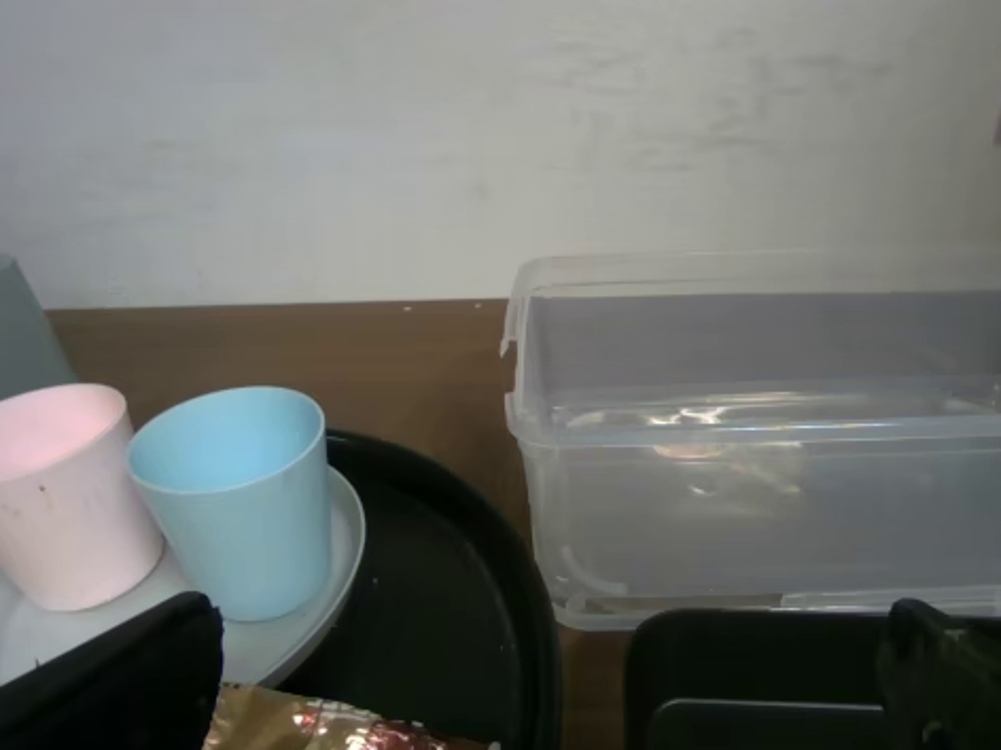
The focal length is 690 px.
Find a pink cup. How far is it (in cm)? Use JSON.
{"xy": [68, 496], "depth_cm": 27.5}
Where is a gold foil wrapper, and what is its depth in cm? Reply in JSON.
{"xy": [276, 727], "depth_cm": 23.9}
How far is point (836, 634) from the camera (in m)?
0.255
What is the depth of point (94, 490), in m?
0.280
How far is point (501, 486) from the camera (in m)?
0.401
